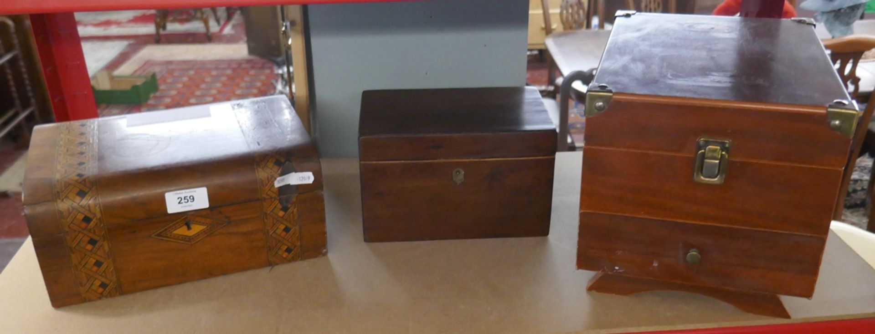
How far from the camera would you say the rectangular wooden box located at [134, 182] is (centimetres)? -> 99 centimetres from the camera.
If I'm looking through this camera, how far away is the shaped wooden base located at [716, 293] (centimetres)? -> That's 101 centimetres.
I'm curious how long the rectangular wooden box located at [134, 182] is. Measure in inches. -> It comes to about 11 inches.
